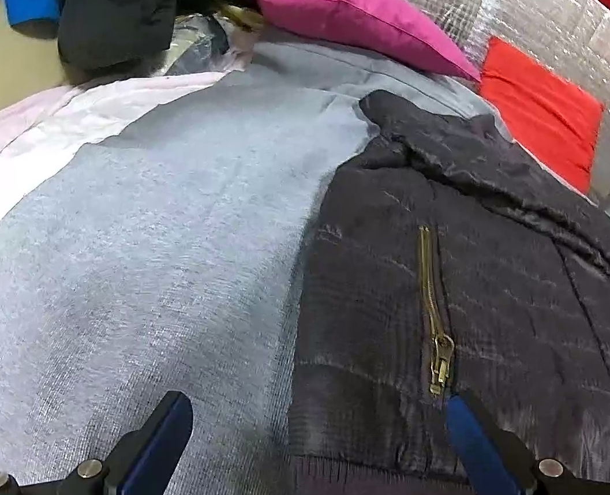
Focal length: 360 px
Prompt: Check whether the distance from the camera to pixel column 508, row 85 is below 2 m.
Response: Yes

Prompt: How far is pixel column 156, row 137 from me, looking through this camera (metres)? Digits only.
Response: 0.289

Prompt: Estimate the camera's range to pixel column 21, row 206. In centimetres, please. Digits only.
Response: 19.2

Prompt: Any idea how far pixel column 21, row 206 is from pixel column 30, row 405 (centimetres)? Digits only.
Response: 15.4

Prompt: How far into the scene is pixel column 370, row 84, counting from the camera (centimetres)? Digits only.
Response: 52.2

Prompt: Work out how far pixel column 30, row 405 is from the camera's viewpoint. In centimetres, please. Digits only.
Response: 10.8

